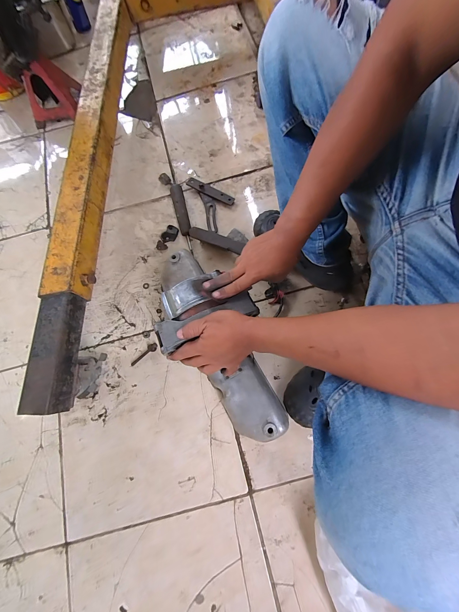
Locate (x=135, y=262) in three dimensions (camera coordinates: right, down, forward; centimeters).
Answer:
(-27.0, -12.3, 71.0)

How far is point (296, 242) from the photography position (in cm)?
38.2

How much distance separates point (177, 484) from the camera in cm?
54.3

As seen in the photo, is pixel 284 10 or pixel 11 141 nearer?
pixel 284 10

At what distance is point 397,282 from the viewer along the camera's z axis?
304 mm

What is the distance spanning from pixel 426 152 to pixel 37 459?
915 mm

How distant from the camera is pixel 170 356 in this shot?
0.415m

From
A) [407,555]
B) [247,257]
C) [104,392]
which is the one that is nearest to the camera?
[407,555]

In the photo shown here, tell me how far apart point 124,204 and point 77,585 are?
3.005 feet

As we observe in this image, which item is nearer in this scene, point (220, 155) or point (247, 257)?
point (247, 257)

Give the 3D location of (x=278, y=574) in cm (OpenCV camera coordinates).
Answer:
(9.6, 53.1, 49.0)

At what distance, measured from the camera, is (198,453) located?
0.559 meters

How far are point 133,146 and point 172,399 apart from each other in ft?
2.680

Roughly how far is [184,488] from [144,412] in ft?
0.603

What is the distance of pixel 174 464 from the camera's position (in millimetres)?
555

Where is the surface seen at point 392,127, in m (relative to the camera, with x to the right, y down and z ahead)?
(0.186, -0.204, 0.283)

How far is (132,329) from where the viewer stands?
25.62 inches

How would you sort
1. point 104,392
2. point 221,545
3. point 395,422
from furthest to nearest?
point 104,392 > point 221,545 > point 395,422

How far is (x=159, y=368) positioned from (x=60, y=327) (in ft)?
0.755

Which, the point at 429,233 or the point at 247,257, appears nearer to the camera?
the point at 429,233

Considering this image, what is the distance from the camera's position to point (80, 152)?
0.609m

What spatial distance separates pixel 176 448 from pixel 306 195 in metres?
0.572

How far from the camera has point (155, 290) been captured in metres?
0.680
